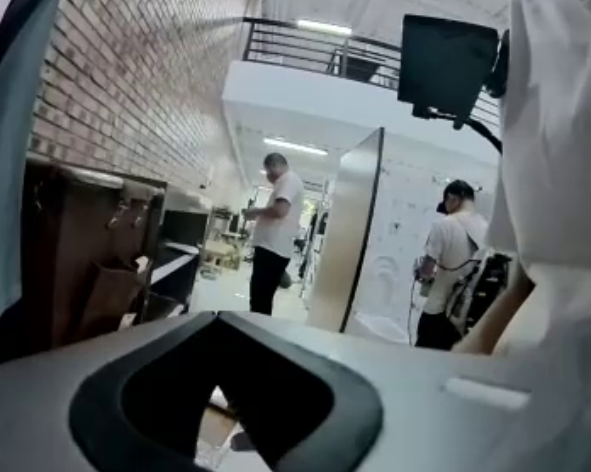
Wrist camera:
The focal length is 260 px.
(1) Please report the distance between the lens and the spot at (36, 65). (Unit: m) Reply in plain English.
Solution: Roughly 0.16 metres from the viewpoint.
(2) Less than 1 metre from the camera: is that where the spot at (359, 238) is? True or false?
Solution: False.
(3) Looking at this photo, what's the depth of the spot at (328, 38) (m)? Reply in plain English.
Solution: Around 3.45 metres.
(4) Any idea how far the spot at (174, 197) is from the spot at (308, 165) (m)? Reply in plain English.
Solution: Close to 4.39 metres.
(5) farther from camera: the spot at (308, 165) than the spot at (126, 223)? True or false?
Solution: True.
(6) how far is the spot at (359, 238) from the spot at (231, 44) in real life
(Unit: m) Reply in plain English.
Solution: Just about 2.89 metres.
(7) How big is the depth gap between the spot at (231, 44) and the spot at (174, 197) (m)? Reply in plain English.
Solution: It's 2.00 metres farther away.
